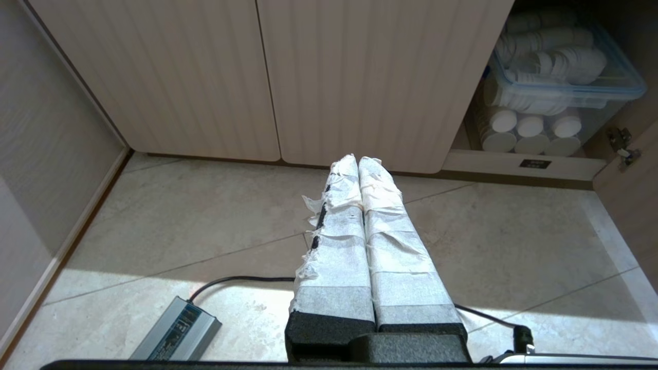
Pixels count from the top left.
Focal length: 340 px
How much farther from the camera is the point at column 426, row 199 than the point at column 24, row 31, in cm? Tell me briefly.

About 26.6cm.

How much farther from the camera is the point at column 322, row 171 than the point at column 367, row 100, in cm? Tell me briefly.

About 24.2cm.

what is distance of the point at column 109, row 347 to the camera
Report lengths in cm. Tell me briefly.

The depth is 68.8cm.

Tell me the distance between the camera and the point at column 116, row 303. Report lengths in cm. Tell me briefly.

Estimated at 74.1cm.

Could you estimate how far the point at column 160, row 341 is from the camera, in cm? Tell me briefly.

About 64.5cm.

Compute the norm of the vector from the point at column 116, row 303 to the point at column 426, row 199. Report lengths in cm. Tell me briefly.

Just about 79.2cm.

